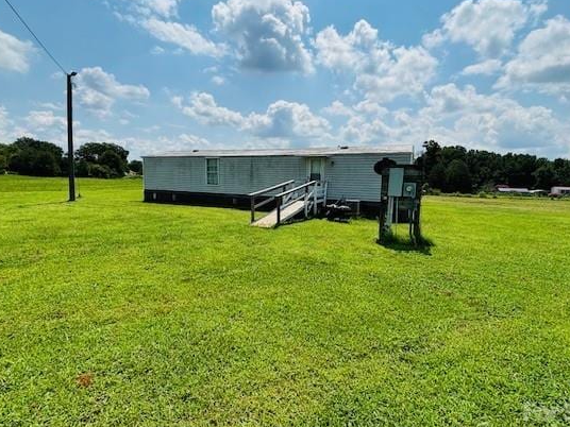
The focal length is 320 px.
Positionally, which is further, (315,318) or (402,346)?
(315,318)

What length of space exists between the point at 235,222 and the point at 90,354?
735 centimetres

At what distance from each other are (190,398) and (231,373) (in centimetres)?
40

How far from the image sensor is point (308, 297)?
4447 millimetres

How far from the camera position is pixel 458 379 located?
2.74 m

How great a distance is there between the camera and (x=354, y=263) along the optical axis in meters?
6.08

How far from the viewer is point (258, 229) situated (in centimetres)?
908

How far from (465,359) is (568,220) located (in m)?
14.5

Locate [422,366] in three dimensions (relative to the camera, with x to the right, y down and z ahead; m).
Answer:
(1.27, 1.41, 2.92)

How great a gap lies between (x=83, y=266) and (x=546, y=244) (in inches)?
415

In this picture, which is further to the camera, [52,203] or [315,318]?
[52,203]

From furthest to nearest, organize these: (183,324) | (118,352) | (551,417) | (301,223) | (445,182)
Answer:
(445,182) → (301,223) → (183,324) → (118,352) → (551,417)

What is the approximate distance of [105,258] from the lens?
20.1 ft

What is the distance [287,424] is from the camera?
226cm

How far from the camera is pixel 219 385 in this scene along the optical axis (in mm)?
2658

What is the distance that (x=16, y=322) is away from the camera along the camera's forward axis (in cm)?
365

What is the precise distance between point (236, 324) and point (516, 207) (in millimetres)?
24614

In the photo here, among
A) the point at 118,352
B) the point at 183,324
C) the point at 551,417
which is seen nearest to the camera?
the point at 551,417

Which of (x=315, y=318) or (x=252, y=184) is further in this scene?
(x=252, y=184)

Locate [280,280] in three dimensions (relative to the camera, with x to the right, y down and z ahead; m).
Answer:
(-0.07, 1.08, 5.11)

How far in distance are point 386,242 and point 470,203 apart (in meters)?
22.4

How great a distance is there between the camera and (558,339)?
3.42 meters

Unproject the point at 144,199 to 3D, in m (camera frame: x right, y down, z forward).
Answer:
(-8.38, -0.86, 19.15)
